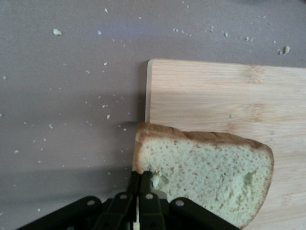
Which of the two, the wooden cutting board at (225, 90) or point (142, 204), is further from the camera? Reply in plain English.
Ranking the wooden cutting board at (225, 90) and point (142, 204) by depth, the farther comes out as the wooden cutting board at (225, 90).
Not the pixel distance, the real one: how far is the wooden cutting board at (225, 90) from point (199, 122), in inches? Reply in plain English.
The wooden cutting board at (225, 90) and point (199, 122) sit about 1.5 in from each other.
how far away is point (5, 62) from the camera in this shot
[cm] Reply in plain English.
The range from the camera to point (5, 62) is 13.5 cm.
